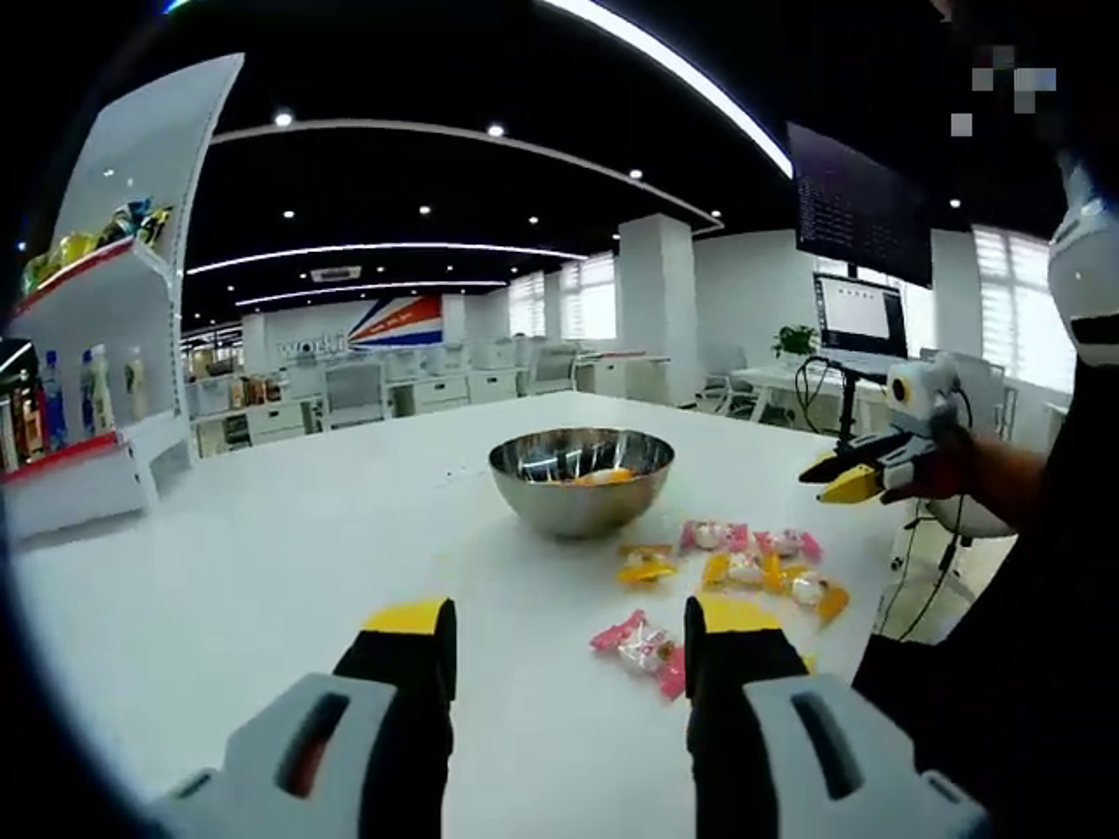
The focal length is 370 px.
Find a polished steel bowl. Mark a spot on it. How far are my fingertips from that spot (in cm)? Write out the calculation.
Where the fingertips would meet: pixel (563, 568), depth ≈ 12.4 cm
Polished steel bowl: pixel (537, 467), depth ≈ 43.0 cm
Ahead = object depth − fingertip depth = 43.0 − 12.4 = 30.6 cm
Right of the fingertips ≈ -3.6 cm
Down from the fingertips ≈ -0.2 cm
Distance = √(ahead² + right² + down²) = √(30.6² + (-3.6)² + (-0.2)²) = 30.8 cm
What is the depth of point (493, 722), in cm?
16.5
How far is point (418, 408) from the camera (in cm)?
237.2
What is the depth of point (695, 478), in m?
0.541
